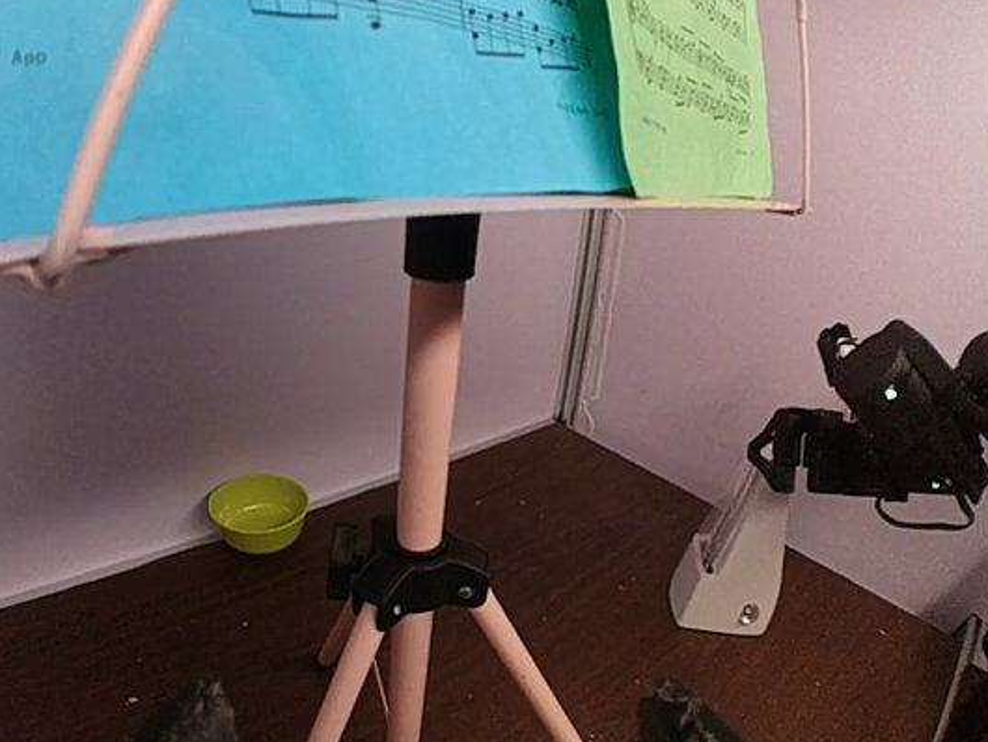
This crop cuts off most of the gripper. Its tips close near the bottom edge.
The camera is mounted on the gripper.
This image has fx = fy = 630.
pre-approach fingertip alignment for the blue music sheet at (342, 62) (m) = 0.016 left, then 0.097 up
the blue music sheet offset from the fingertips along pointing direction (m) = 0.041
